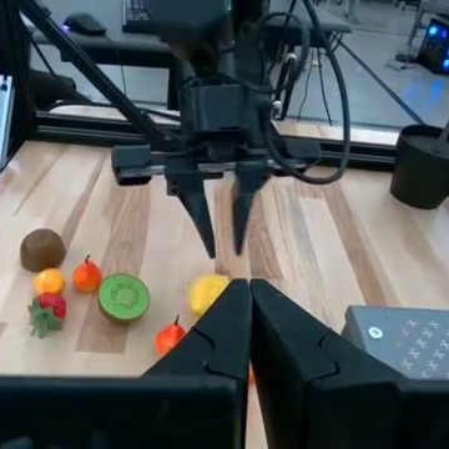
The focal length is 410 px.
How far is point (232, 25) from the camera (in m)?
0.342
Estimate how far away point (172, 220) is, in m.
0.555
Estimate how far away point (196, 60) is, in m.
0.328
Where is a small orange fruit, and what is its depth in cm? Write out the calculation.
Pixel: (49, 281)
Edge pixels: (33, 282), (63, 280)
Apparent span = sqrt((63 - 33)**2 + (282 - 280)**2) = 30 px
Physical span ~ 2.9 cm
Distance = focal length * physical span / apparent span = 410 * 2.9 / 30 = 39.6 cm
